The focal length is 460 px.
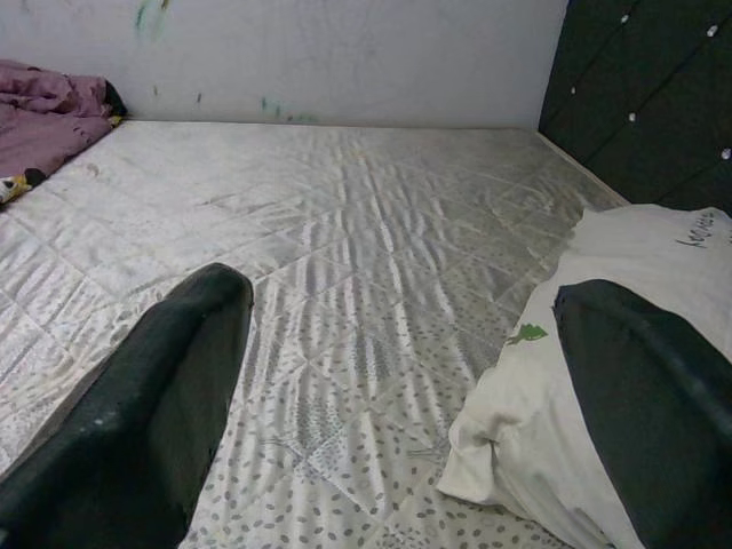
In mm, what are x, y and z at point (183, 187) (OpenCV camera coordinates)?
(-374, -176, 964)

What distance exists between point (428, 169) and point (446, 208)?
0.666ft

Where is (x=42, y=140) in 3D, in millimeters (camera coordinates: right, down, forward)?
(-732, -301, 1061)

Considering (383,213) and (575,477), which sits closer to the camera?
(575,477)

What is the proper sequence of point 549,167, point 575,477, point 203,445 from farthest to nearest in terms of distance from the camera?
1. point 549,167
2. point 575,477
3. point 203,445

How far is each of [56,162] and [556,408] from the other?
1.092 metres

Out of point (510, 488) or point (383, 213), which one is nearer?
point (510, 488)

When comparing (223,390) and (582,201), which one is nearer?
(223,390)

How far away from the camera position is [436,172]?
109.7 cm

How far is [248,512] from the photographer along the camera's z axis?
0.418 metres

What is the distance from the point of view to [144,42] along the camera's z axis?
4.032 feet

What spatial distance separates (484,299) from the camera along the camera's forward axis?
701 millimetres

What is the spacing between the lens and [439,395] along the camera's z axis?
541mm

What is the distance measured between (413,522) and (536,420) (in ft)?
0.471

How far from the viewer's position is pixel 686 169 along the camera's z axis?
2.825 feet

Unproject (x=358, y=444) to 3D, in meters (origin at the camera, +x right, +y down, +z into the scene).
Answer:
(-0.006, 0.178, 0.482)

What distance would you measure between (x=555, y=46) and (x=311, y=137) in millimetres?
722

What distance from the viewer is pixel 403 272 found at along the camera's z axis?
746 millimetres

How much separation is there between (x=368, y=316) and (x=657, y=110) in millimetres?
751

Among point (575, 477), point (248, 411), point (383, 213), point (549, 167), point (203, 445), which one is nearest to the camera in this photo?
point (203, 445)

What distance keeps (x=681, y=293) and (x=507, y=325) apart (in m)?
0.230

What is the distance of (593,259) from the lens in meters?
0.559

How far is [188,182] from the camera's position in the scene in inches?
38.83
